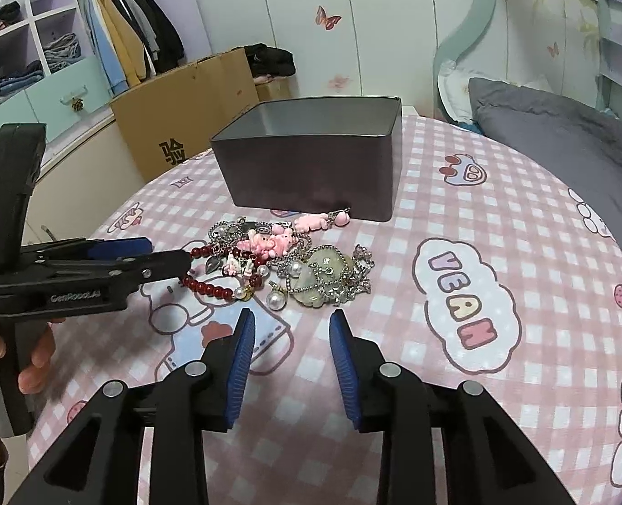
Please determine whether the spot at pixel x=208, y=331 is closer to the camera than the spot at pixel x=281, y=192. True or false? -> true
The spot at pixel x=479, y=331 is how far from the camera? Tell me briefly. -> The camera is 128 millimeters from the spot at pixel x=479, y=331.
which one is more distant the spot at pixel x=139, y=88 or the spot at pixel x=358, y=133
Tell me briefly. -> It's the spot at pixel x=139, y=88.
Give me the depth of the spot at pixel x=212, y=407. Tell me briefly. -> Depth: 65 millimeters.
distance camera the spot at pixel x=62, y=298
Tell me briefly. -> That's 91 millimeters.
